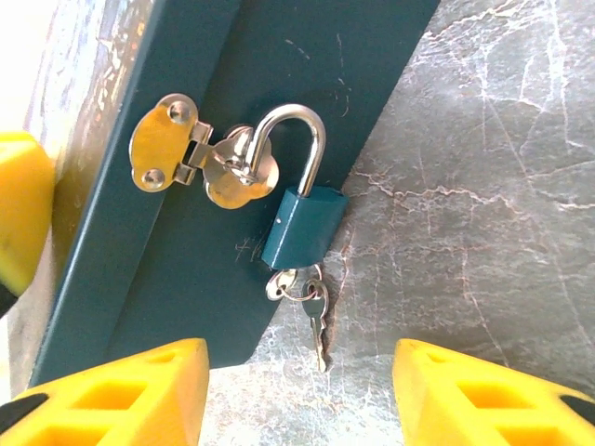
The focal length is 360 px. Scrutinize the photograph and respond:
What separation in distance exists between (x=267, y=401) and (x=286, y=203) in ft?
0.261

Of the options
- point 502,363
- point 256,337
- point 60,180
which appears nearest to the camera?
point 502,363

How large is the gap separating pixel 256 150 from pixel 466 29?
0.229 feet

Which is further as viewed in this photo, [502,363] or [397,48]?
[397,48]

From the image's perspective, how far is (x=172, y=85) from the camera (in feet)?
0.259

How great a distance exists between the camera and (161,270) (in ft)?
0.328

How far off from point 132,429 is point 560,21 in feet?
0.403

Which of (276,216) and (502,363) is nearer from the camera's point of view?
(502,363)

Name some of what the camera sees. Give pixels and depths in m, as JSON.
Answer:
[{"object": "small silvery key", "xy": [284, 283], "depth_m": 0.126}, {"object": "silver hasp", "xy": [181, 153], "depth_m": 0.086}, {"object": "teal-blue padlock", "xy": [302, 228], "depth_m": 0.107}]

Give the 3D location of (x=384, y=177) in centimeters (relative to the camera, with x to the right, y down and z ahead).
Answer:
(2.6, -1.4, 11.5)

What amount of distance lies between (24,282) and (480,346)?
11.8cm

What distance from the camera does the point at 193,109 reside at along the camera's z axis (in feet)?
0.272

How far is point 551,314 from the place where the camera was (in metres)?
0.079

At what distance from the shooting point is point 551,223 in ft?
0.268

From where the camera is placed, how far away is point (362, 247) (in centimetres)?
11.7

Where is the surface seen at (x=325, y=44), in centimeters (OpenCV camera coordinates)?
(0.7, -4.7, 9.6)

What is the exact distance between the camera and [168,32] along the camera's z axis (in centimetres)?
7.5

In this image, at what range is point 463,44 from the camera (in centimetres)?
10.3
